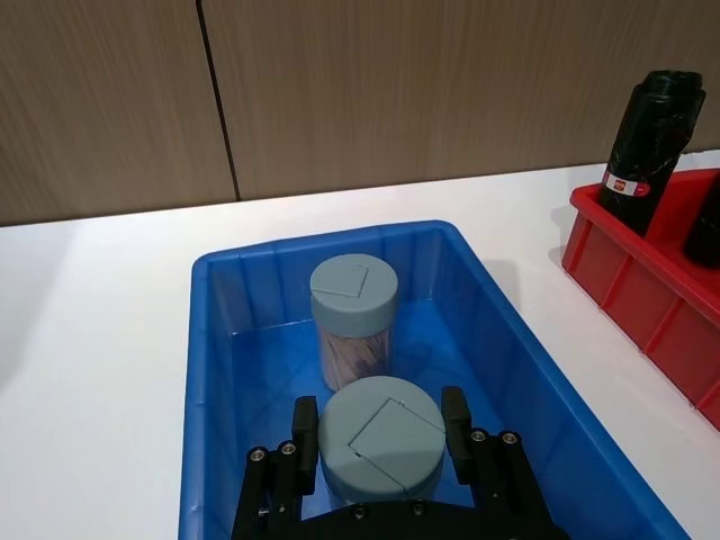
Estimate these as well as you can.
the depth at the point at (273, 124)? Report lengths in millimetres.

~448 mm

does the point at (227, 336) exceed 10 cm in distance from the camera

yes

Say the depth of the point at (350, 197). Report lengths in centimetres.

~50.1 cm

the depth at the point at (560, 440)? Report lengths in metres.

~0.215 m

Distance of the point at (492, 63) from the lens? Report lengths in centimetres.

~45.6 cm

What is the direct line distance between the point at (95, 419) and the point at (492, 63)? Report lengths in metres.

~0.468 m

